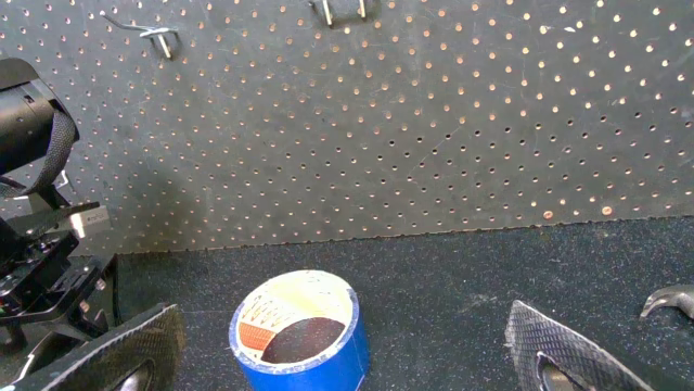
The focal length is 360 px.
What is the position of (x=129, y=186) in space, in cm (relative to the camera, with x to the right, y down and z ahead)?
(-24.5, -1.4, 40.2)

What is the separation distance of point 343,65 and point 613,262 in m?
0.28

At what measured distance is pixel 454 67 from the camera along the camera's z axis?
11.58 inches

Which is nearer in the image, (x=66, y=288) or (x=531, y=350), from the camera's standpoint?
(x=531, y=350)

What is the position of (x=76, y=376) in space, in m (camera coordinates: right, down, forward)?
(-0.047, 0.031, 0.062)

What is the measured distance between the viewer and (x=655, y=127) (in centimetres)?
29.3

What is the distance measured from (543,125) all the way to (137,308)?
420 mm

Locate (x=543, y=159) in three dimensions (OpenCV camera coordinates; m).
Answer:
(0.179, -0.036, 0.318)

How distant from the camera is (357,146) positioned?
0.34 m

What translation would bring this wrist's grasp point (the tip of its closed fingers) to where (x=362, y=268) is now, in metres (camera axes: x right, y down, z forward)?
(0.017, 0.037, 0.245)

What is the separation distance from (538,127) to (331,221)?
0.21 metres

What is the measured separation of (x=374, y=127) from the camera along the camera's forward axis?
1.075 feet

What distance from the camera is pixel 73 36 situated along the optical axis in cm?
33.2

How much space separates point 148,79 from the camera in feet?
1.11

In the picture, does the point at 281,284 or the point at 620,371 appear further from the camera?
the point at 281,284

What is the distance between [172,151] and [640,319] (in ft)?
1.41

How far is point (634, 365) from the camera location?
0.06 m

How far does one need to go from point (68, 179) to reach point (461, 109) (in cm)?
43.7

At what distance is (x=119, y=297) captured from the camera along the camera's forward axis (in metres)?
0.38

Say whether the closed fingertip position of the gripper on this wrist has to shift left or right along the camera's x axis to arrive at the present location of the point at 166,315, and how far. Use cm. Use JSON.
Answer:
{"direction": "left", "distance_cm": 4.5}

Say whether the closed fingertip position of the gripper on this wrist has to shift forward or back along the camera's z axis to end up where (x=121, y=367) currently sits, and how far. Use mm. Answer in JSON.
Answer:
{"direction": "back", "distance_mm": 28}

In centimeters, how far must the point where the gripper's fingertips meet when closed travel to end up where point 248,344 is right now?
18.2

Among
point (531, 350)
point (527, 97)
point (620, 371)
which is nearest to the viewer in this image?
point (620, 371)

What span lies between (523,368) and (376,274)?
244mm

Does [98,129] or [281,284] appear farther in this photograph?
[98,129]

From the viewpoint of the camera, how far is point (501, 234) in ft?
1.15

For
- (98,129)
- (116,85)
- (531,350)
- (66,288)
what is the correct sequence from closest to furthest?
(531,350), (66,288), (116,85), (98,129)
